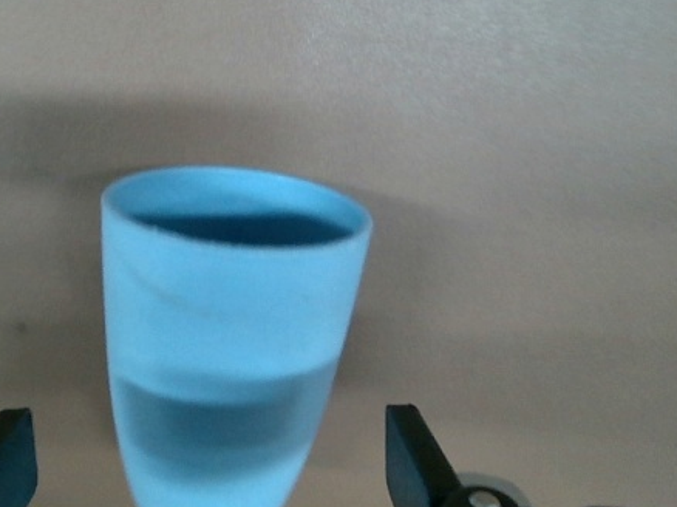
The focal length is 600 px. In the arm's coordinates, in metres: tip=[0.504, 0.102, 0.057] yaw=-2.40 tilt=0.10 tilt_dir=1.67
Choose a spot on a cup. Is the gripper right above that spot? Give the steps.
Cup: at (224, 371)
Where the gripper would land: (214, 408)
Gap right in the picture ≈ 0.003 m
Gap up in the picture ≈ 0.012 m
Picture right, in the arm's axes = (cos(yaw), sin(yaw)) = (cos(-2.40), sin(-2.40)) = (-0.737, -0.675)
Picture up, in the arm's axes = (-sin(yaw), cos(yaw)) = (0.675, -0.737)
Move = gap right × picture right + gap up × picture up = 0.003 × (-0.737, -0.675) + 0.012 × (0.675, -0.737) = (0.006, -0.011) m
Goal = tip + move = (0.504, 0.102) + (0.006, -0.011) = (0.510, 0.091) m
Distance to move = √(0.006² + (-0.011)²) = 0.013 m
Lined up (within 0.02 m)? 0.013 < 0.02, so yes
